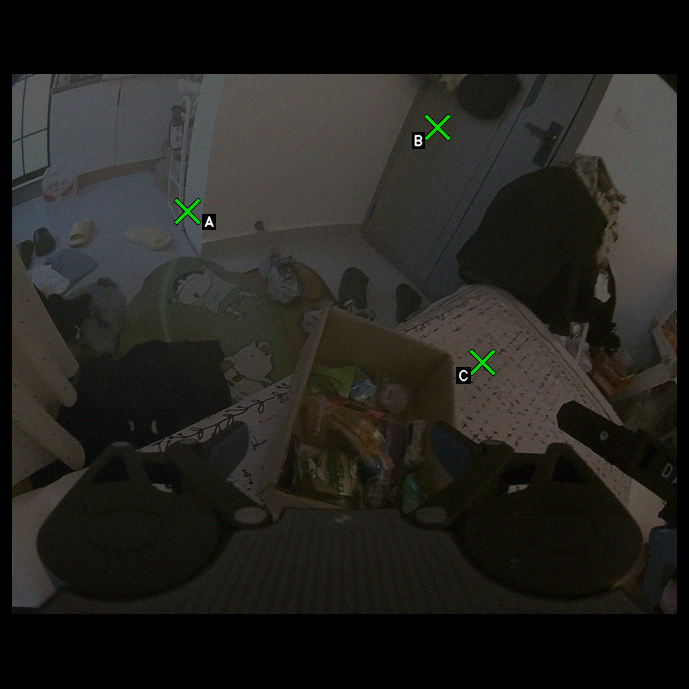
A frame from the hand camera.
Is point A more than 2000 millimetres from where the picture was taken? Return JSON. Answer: {"answer": false}
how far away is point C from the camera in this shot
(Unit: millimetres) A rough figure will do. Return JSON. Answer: {"answer_mm": 483}
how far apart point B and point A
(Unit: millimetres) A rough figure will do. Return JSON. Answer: {"answer_mm": 1142}
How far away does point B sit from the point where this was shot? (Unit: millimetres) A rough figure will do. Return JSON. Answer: {"answer_mm": 1057}
